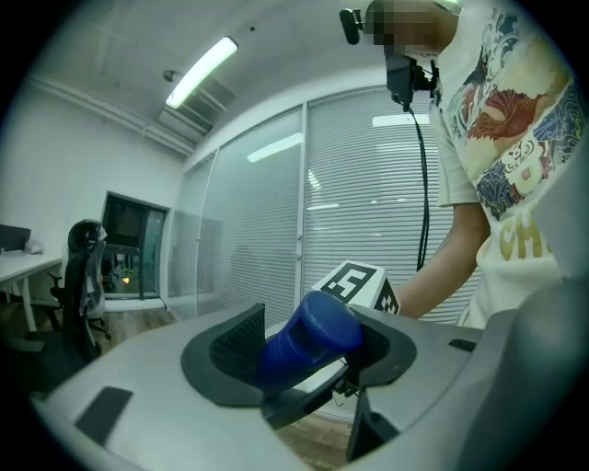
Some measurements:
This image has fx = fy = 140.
**Distance of pixel (270, 258) from the lens, in inches?**
Approximately 39.2 inches

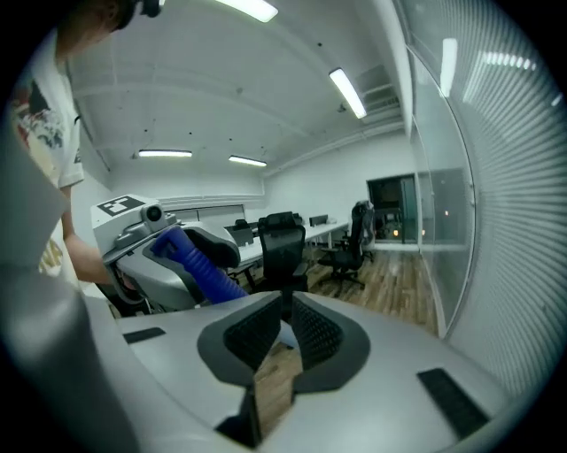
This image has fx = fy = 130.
**Distance of pixel (166, 169) from the lens, in inches?**
Approximately 135.0 inches

